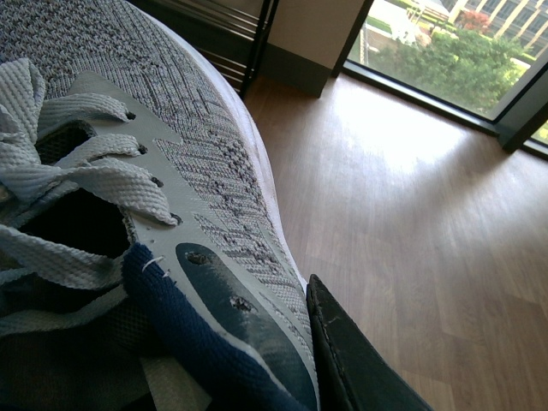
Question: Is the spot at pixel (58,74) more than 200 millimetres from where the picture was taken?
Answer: no

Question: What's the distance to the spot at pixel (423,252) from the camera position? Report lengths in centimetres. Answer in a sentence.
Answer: Relative to the camera, the spot at pixel (423,252) sits at a depth of 85.8 centimetres.

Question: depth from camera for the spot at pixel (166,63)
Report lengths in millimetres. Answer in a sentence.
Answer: Relative to the camera, the spot at pixel (166,63) sits at a depth of 120 millimetres.

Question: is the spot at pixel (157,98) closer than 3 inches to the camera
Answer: no

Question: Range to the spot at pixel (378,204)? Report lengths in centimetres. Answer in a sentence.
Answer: The z-distance from the camera to the spot at pixel (378,204) is 92.6 centimetres.

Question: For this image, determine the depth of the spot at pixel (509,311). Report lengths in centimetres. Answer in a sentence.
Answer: In this image, the depth of the spot at pixel (509,311) is roughly 83.2 centimetres.

